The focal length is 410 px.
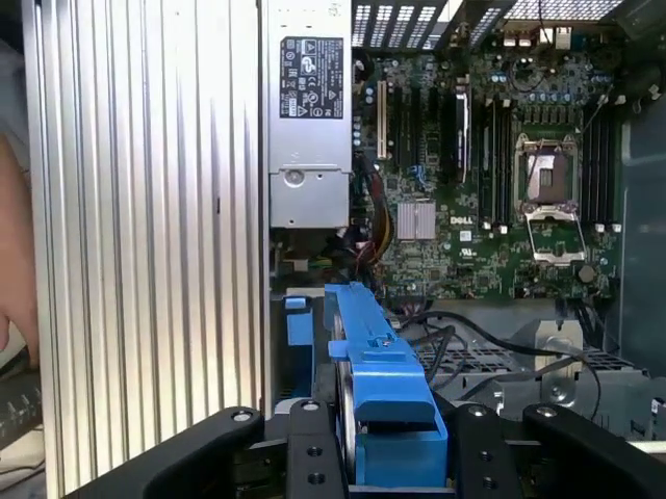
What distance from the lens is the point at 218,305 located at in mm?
509

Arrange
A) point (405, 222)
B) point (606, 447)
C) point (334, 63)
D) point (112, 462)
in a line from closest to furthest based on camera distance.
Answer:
1. point (606, 447)
2. point (334, 63)
3. point (405, 222)
4. point (112, 462)

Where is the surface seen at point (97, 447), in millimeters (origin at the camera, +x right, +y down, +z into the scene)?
(-293, 240, 508)

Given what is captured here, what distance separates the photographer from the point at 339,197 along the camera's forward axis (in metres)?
0.335

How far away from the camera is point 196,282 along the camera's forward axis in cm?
50.6

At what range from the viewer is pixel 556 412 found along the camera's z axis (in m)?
0.107

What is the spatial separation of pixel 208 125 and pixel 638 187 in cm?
50.8

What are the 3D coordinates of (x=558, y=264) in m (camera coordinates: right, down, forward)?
(0.271, 0.011, 0.491)

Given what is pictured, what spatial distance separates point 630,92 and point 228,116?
47.2 cm

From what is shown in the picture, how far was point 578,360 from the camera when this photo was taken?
1.285 feet

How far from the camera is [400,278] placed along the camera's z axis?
1.605 feet

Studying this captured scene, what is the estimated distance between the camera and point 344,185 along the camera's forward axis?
0.335 metres

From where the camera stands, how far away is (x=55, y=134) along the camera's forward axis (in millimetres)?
495

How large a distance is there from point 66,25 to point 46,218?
233mm

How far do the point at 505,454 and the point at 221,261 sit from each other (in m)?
0.458

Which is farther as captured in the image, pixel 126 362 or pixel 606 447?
pixel 126 362

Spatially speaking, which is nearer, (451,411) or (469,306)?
(451,411)

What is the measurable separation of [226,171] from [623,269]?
493 millimetres

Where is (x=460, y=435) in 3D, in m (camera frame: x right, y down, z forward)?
(0.029, 0.041, 0.092)

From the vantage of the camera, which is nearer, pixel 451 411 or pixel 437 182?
pixel 451 411

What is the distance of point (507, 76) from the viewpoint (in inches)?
18.82

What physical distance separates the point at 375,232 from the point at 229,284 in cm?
20.0

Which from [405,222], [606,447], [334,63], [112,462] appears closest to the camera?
[606,447]
